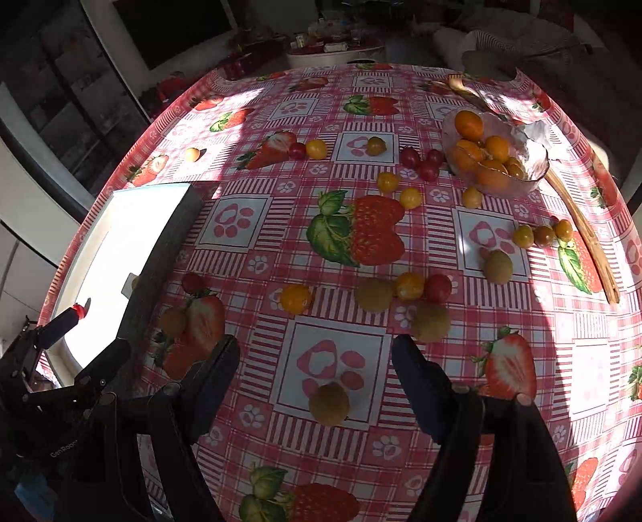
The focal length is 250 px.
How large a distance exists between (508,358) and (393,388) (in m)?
0.093

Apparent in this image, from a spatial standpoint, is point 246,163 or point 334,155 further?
point 246,163

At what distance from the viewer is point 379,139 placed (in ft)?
0.766

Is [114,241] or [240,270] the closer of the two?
[240,270]

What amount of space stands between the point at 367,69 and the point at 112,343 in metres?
0.619

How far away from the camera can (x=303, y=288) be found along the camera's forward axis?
17.5cm

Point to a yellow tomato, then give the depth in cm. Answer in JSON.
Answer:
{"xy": [295, 298], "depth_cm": 17.2}

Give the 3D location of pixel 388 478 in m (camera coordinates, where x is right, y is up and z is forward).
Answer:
(0.049, -0.136, 0.117)

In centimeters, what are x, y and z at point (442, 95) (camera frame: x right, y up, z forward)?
(22.4, 31.2, 30.4)

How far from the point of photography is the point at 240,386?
6.53 inches

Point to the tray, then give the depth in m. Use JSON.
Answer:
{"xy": [120, 224], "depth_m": 0.295}

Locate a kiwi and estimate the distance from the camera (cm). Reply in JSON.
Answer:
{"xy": [497, 266], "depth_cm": 14.8}

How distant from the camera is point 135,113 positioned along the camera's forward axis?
129.3cm

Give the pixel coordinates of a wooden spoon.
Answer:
(581, 228)

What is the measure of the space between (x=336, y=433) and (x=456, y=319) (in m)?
0.116

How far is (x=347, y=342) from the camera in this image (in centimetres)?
16.7

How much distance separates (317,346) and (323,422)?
55mm

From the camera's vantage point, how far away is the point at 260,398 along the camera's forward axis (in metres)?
0.160

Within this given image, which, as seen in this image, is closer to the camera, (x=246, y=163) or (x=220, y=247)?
(x=220, y=247)

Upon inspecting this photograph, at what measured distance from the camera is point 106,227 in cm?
29.0

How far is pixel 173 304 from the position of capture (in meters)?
0.211
